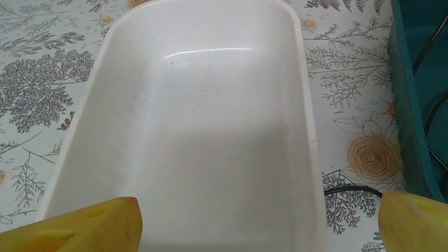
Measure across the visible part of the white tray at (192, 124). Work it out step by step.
Actual size ≈ 16.0 cm
Opposite edges: (67, 139), (315, 139)
Size in pixels = 315 - 67 = 248 px
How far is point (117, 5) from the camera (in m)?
0.385
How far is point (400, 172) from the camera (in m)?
0.235
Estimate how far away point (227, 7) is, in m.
0.281
